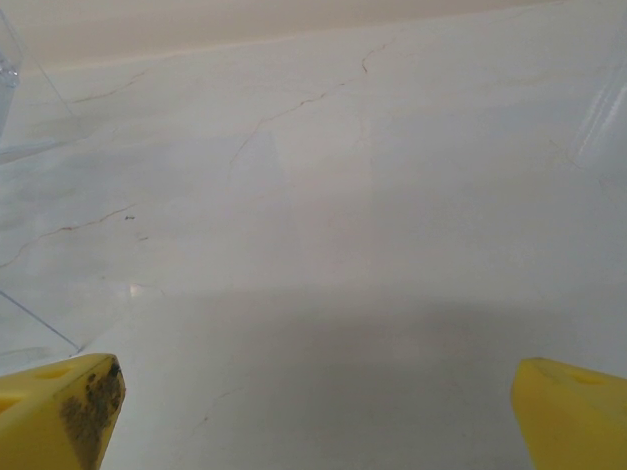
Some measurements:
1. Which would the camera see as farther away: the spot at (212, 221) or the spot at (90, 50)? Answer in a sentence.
Between the spot at (212, 221) and the spot at (90, 50), the one lying at greater depth is the spot at (90, 50).
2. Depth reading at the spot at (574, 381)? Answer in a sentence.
As far as I can tell, the spot at (574, 381) is 7.8 cm from the camera.
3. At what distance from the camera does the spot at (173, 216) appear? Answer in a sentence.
In this image, the depth of the spot at (173, 216) is roughly 24.3 cm.
